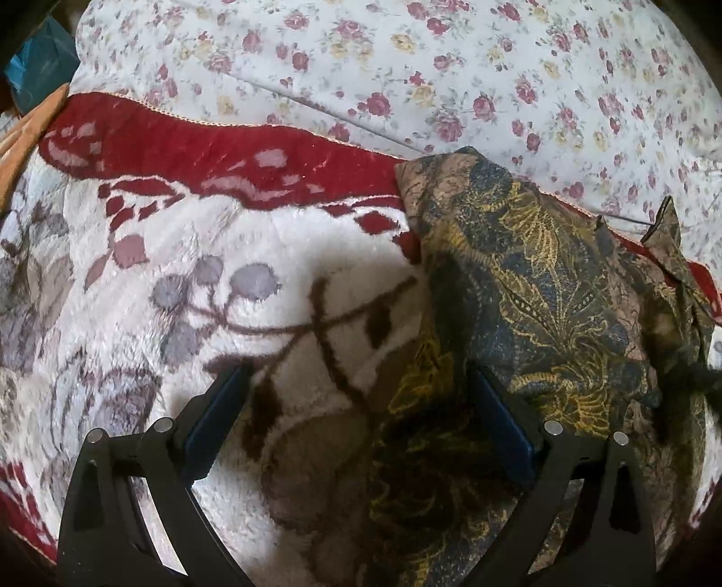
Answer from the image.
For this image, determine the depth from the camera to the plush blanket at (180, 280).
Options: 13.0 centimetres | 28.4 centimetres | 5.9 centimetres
13.0 centimetres
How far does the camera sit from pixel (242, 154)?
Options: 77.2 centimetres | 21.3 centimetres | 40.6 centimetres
21.3 centimetres
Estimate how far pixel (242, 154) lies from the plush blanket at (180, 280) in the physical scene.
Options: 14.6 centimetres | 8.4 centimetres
14.6 centimetres
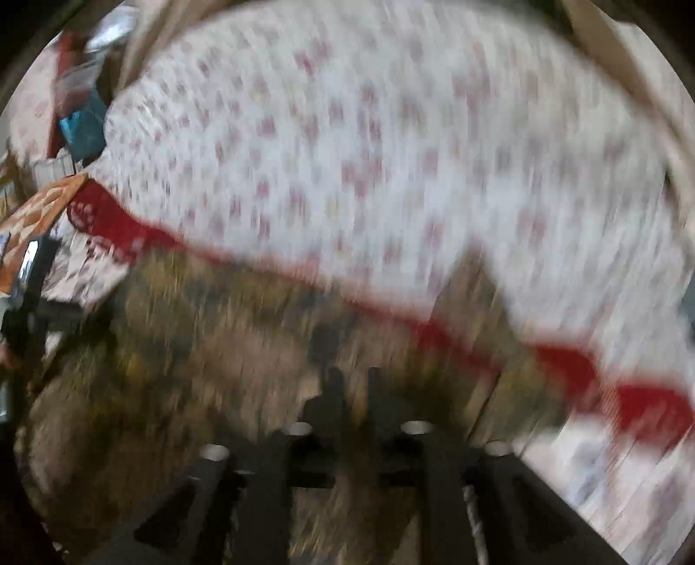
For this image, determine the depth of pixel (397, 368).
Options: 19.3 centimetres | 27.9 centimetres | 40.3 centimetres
27.9 centimetres
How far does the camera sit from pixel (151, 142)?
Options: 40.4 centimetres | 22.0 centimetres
40.4 centimetres
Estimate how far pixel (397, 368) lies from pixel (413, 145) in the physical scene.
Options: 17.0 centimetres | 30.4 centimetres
30.4 centimetres
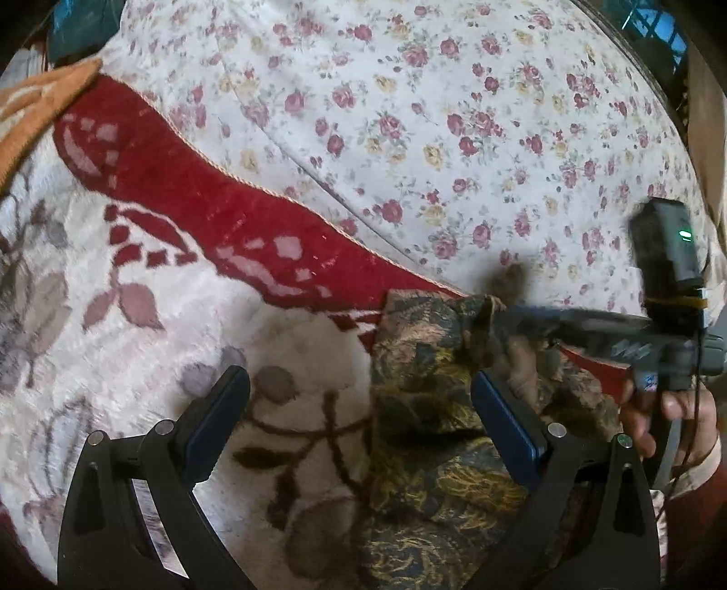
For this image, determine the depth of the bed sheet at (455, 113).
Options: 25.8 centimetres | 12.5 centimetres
25.8 centimetres
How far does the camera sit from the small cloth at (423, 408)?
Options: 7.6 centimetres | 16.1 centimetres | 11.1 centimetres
16.1 centimetres
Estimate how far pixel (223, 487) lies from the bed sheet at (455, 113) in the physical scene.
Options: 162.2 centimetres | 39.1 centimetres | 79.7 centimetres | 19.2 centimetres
39.1 centimetres
